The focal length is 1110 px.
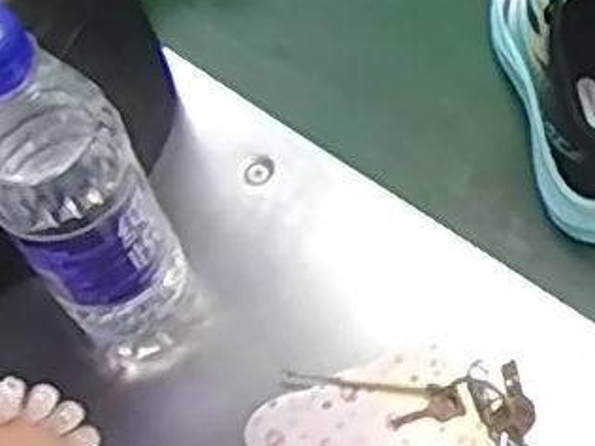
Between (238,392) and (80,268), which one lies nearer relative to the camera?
(80,268)

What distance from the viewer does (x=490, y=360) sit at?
54.2 cm

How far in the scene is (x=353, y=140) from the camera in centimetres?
66.0

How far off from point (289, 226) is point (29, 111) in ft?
0.559

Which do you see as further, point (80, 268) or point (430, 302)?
point (430, 302)

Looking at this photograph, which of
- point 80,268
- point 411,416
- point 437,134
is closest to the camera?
point 80,268

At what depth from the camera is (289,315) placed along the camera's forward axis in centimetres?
55.8

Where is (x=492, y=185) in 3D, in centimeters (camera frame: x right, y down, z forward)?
(10.7, -2.1, 60.5)

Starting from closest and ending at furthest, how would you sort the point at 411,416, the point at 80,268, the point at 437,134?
the point at 80,268
the point at 411,416
the point at 437,134

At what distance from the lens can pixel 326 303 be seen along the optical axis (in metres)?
0.555

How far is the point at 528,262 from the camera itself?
58.4 cm

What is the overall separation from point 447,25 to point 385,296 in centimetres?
18.5

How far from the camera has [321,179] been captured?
1.924ft

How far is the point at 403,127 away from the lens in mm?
647

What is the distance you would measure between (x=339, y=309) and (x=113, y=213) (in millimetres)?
143

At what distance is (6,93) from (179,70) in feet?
0.771

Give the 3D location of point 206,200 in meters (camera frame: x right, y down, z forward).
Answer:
(-0.048, -0.012, 0.590)

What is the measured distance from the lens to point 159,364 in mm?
564

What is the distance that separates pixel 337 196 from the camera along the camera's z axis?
1.899 ft

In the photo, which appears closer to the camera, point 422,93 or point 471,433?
point 471,433

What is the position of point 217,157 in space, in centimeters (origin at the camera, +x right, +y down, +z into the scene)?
(-4.2, -3.5, 59.7)

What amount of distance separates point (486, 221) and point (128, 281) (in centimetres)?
20.4

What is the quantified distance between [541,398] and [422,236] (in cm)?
10.0
